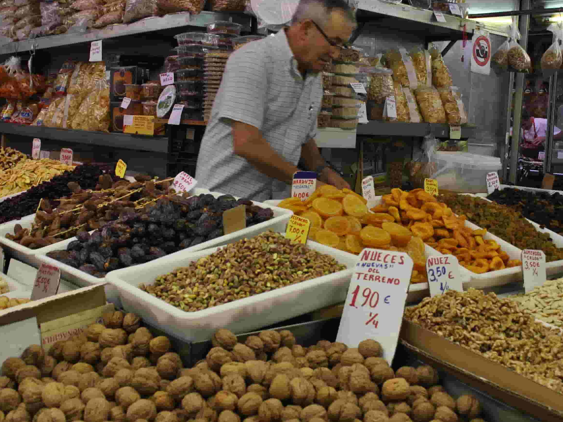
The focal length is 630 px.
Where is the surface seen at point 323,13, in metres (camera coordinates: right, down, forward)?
(0.17, -0.80, 2.52)

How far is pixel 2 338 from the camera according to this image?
4.12 ft

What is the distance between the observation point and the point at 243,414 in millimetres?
1082

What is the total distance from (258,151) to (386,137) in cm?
169

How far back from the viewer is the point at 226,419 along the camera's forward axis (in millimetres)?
1045

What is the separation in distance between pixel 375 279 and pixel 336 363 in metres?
0.22

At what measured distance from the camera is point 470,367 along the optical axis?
1169 millimetres

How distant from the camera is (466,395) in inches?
45.5

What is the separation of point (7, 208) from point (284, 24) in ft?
4.87

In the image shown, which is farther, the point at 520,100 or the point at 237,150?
the point at 520,100

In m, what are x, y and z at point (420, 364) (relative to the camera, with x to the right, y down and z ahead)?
(0.28, 0.31, 1.27)

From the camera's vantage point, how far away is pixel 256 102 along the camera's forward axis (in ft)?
8.41

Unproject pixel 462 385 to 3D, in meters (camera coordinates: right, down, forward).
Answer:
(0.34, 0.32, 1.18)

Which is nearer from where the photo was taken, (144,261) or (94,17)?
(144,261)

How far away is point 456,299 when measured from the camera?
1.47 m

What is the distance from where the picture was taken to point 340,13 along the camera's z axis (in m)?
2.52

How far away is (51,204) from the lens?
7.91ft

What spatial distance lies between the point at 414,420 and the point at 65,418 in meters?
0.59

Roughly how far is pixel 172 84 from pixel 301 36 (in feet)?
2.52

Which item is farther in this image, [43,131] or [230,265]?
[43,131]

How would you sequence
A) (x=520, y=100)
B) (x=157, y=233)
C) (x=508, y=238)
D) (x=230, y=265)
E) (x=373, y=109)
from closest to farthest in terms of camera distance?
(x=230, y=265) → (x=157, y=233) → (x=508, y=238) → (x=373, y=109) → (x=520, y=100)

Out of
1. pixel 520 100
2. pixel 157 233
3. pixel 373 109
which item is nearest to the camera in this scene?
pixel 157 233

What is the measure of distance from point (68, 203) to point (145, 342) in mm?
1157
